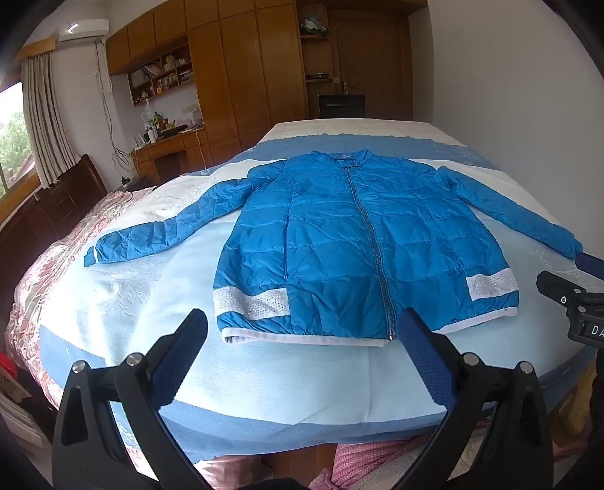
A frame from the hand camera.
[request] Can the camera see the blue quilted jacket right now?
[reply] Yep
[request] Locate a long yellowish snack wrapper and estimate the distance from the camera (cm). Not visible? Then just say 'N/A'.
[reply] N/A
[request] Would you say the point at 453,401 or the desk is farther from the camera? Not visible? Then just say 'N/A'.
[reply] The desk
